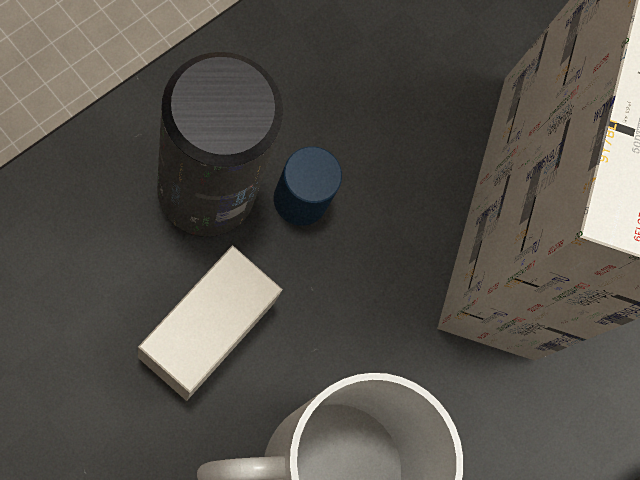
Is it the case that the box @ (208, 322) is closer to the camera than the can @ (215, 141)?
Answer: no
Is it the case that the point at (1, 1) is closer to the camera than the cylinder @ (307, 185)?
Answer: no
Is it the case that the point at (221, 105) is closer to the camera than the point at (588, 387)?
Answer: yes
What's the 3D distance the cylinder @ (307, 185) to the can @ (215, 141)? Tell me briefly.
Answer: Best guess: 0.101 m.
